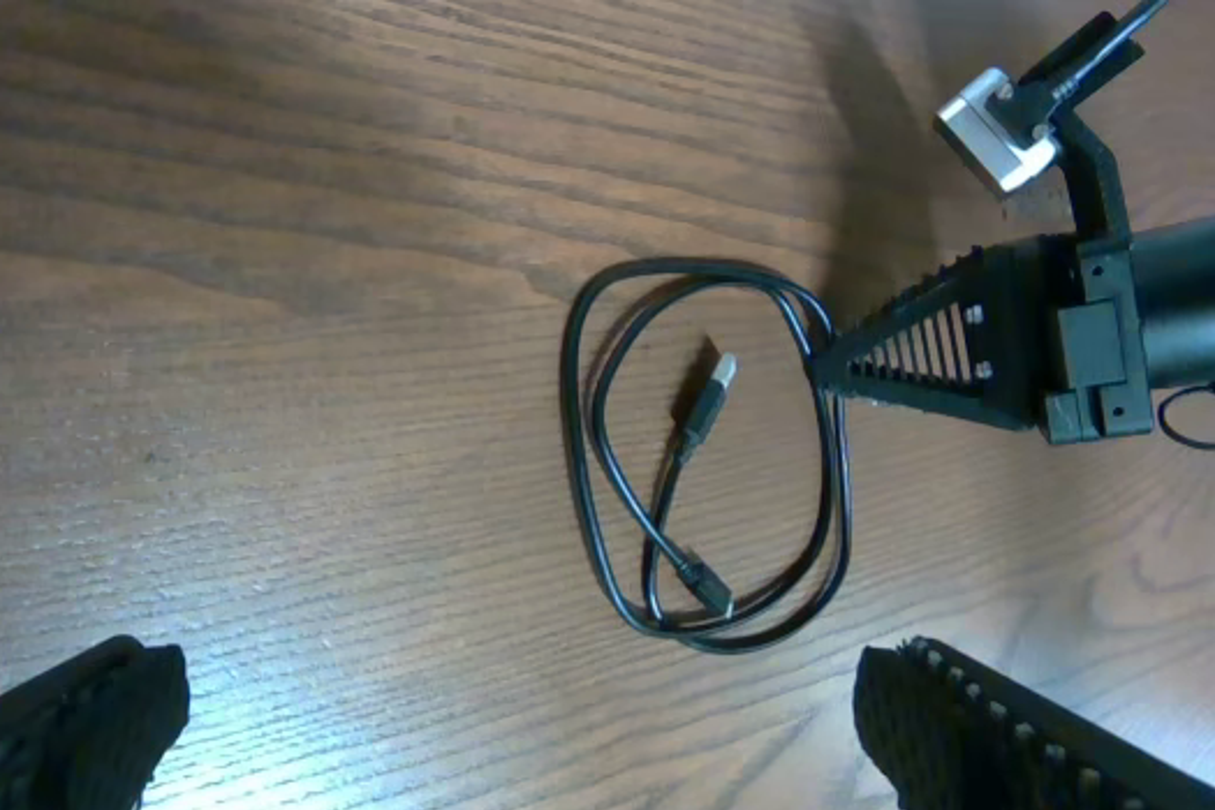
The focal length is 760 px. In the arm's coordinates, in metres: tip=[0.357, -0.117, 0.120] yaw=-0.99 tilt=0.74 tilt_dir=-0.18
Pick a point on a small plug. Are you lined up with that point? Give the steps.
Small plug: at (702, 582)
Where the gripper would land if lowered vertically: (267, 560)
Gap right in the picture: about 0.157 m
Gap up in the picture: about -0.017 m
Picture right, in the arm's axes = (cos(yaw), sin(yaw)) = (cos(-0.99), sin(-0.99)) = (0.549, -0.836)
Picture up, in the arm's axes = (-sin(yaw), cos(yaw)) = (0.836, 0.549)
Move = gap right * picture right + gap up * picture up = 0.157 * (0.549, -0.836) + (-0.017) * (0.836, 0.549) = (0.072, -0.141) m
New position = tip + move = (0.357, -0.117) + (0.072, -0.141) = (0.429, -0.258) m
Length of the move = sqrt(0.072^2 + (-0.141)^2) = 0.158 m
Lined up (within 0.02 m)? 0.158 >= 0.02, so no
